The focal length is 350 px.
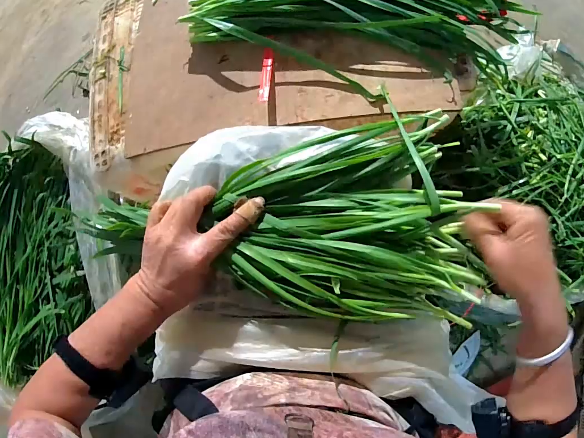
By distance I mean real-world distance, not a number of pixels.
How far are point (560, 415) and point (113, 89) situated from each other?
71.5 cm

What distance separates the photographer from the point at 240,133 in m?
0.367

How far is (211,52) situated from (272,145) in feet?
0.649

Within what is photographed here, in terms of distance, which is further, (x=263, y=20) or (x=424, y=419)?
(x=263, y=20)

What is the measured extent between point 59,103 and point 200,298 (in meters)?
1.049

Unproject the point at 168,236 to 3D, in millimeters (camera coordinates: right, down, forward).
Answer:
(-118, 15, 314)

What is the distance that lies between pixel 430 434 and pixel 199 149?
44.2 cm

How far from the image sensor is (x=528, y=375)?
248 millimetres

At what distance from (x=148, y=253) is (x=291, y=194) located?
15.3 centimetres

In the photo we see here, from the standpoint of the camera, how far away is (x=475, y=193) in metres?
0.513

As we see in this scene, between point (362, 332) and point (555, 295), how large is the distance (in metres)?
0.191

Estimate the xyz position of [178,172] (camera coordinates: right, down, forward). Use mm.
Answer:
(-126, -52, 369)

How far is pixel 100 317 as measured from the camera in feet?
0.968

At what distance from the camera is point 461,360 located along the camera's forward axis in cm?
70.6

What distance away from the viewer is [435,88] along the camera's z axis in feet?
1.302

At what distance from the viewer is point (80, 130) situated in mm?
530

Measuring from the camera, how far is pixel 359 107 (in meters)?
0.407

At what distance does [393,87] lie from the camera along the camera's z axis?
15.73 inches

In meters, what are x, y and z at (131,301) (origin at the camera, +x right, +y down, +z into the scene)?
(-0.160, 0.077, 0.310)
